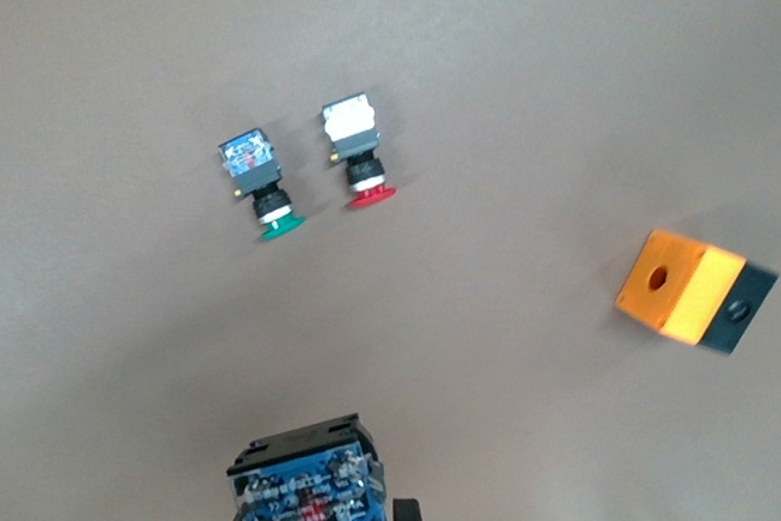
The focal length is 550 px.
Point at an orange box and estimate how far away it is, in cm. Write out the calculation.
Pixel: (693, 289)
Edge pixels: (672, 339), (716, 246)
Span in pixels = √((716 − 672)² + (339 − 246)²) = 103 px
Physical span ≈ 7.5 cm
Depth = focal length × physical span / span in pixels = 550 × 7.5 / 103 = 40.0 cm
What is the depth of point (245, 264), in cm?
45.5
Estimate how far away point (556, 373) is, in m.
0.51
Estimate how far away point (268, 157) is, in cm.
40.2
